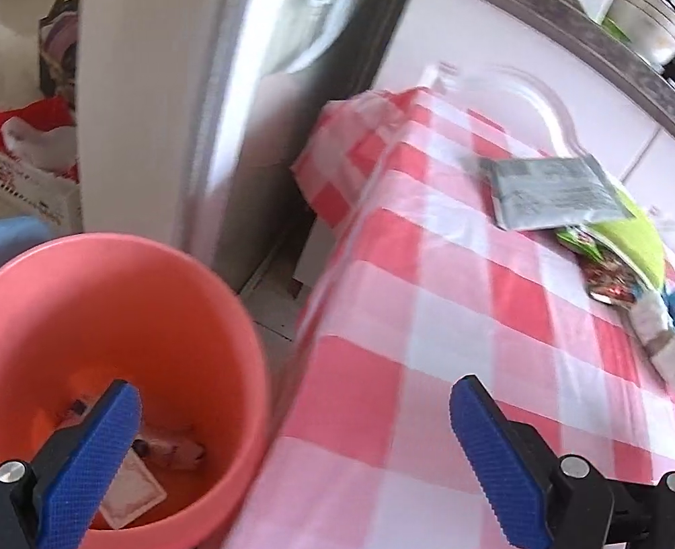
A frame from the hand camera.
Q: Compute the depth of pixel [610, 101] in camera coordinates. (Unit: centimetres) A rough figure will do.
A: About 45 cm
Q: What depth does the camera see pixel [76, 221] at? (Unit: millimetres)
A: About 792 mm
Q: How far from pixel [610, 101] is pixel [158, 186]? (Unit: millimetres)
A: About 594 mm
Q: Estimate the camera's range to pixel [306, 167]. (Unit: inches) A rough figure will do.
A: About 25 in
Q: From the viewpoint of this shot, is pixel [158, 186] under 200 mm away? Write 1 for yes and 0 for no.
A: 0
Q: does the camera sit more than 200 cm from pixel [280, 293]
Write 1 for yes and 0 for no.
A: 0
